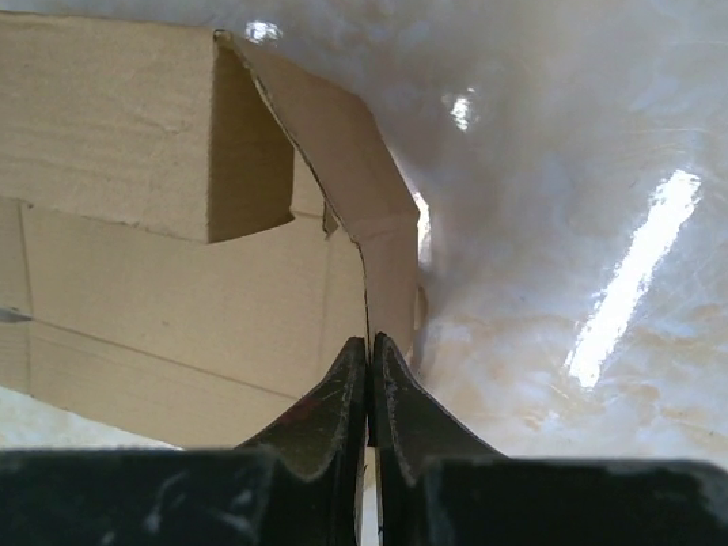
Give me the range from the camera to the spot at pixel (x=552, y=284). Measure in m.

0.200 metres from the camera.

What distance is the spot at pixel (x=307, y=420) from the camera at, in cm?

Depth: 8.8 centimetres.

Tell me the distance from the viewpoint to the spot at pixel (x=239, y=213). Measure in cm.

The depth is 15.2 centimetres.

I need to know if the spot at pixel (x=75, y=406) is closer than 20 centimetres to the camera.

no

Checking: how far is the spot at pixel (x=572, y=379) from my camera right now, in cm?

Its depth is about 20.9 centimetres.

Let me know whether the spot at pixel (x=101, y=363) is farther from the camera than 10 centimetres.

yes

